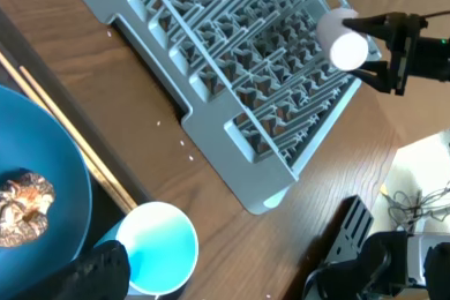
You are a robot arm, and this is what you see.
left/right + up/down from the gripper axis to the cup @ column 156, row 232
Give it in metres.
Left by 0.12 metres; down by 0.17 metres.
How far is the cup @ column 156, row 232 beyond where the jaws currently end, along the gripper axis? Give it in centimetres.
Roughly 21 centimetres.
